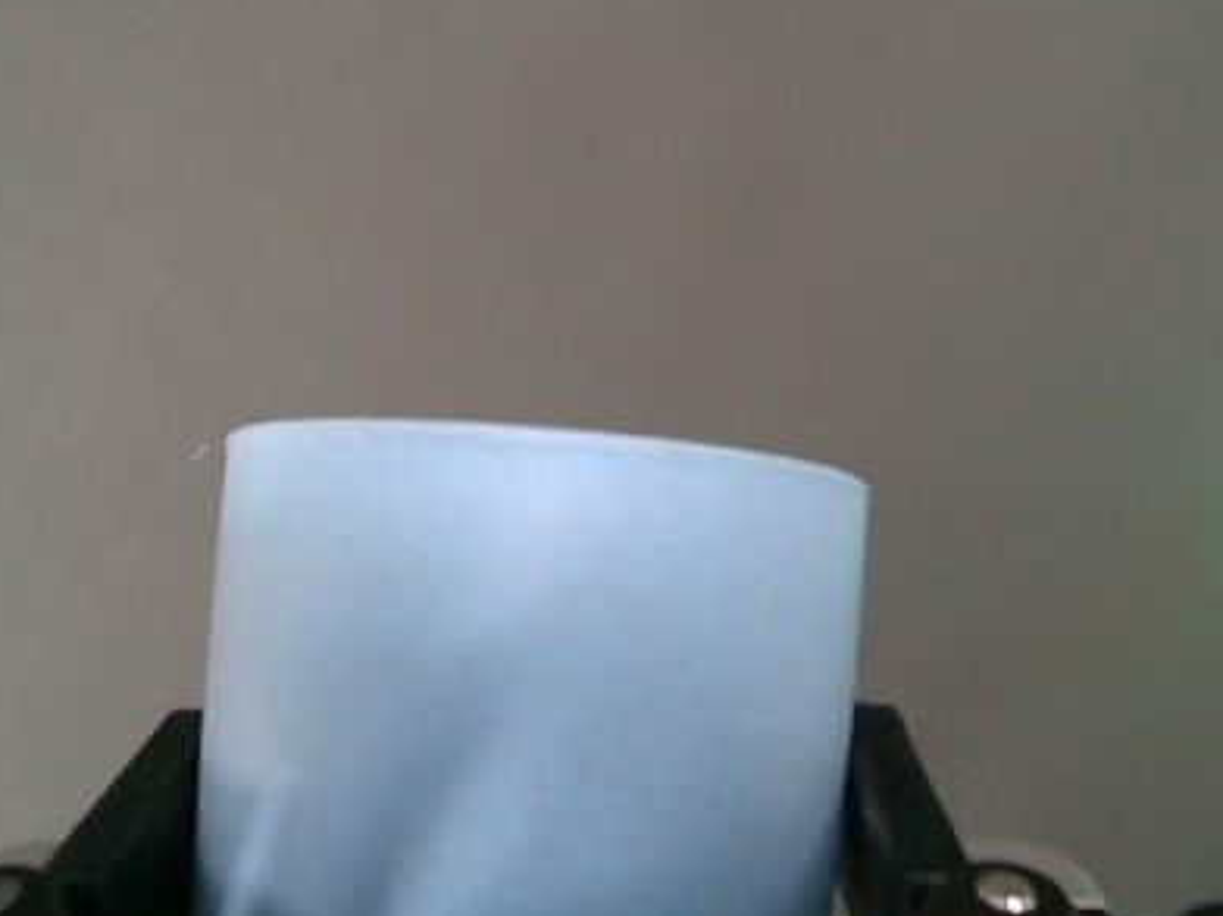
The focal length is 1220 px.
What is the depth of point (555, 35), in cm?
52.8
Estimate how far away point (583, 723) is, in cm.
11.1
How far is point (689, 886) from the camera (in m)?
0.11
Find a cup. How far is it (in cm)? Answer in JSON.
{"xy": [533, 670], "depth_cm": 11.1}
